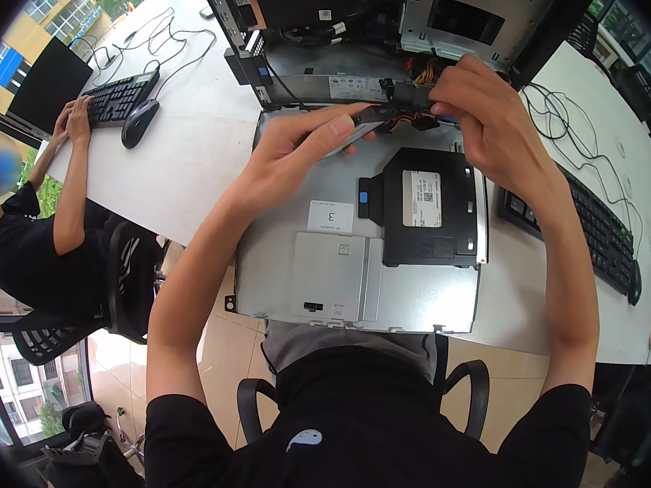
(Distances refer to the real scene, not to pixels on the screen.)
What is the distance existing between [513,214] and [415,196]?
0.470ft

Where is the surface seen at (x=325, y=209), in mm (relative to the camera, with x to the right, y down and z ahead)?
(0, -39, 283)

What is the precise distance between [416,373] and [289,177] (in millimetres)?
432

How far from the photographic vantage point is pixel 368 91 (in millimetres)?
256

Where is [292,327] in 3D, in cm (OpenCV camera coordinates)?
(-7.3, 18.3, 52.3)

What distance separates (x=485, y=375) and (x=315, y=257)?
1.600 ft

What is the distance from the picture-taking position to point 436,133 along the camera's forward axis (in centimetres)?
25.8

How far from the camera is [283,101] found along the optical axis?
0.937ft

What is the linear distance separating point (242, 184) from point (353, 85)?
0.175m

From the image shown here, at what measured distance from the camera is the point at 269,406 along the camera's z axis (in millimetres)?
477

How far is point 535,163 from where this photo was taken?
0.445 ft

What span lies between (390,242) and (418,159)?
0.101 meters

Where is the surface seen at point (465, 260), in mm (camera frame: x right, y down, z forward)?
(158, 19, 249)

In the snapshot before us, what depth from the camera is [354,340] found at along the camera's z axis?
46.6 cm

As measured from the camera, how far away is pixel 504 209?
0.257 metres

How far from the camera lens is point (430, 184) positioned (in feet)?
0.843

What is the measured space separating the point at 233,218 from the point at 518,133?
25.4cm

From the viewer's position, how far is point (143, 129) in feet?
1.080
